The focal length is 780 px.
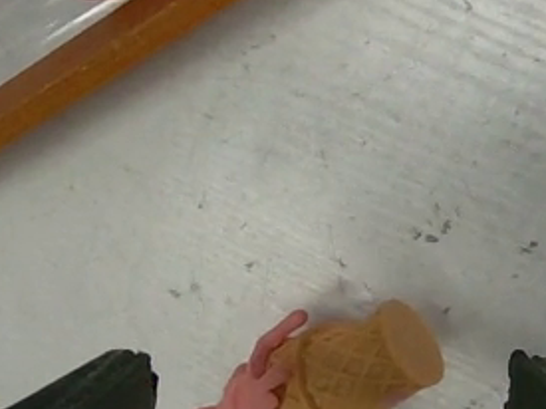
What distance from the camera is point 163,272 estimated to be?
244 mm

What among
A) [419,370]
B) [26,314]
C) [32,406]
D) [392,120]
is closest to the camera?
[32,406]

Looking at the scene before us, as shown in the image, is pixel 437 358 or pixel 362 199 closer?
pixel 437 358

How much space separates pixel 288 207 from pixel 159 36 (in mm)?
59

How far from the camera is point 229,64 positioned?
22.8cm

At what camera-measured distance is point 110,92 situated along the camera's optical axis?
243 mm

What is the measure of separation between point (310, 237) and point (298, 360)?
41 mm

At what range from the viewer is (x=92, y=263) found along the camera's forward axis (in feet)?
0.831

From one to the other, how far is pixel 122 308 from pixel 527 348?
0.125 metres

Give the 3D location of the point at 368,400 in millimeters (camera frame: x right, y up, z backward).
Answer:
(23, -48, -189)

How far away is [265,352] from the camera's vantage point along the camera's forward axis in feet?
0.682

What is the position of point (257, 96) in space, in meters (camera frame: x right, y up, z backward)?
(-0.004, 0.031, -0.226)

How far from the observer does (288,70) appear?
22.2 centimetres

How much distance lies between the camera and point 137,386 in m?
0.142

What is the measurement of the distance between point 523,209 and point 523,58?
1.54 inches

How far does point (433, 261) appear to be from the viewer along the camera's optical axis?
212mm

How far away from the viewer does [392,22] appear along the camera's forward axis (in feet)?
0.686

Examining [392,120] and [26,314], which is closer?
[392,120]

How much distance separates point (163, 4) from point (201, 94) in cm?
3.6

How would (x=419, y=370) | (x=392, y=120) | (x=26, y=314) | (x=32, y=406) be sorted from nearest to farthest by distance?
(x=32, y=406)
(x=419, y=370)
(x=392, y=120)
(x=26, y=314)

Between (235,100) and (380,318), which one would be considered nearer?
(380,318)

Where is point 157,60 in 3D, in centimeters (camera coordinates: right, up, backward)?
(-3.4, 4.2, -23.6)

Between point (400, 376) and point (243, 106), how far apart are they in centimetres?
9.1
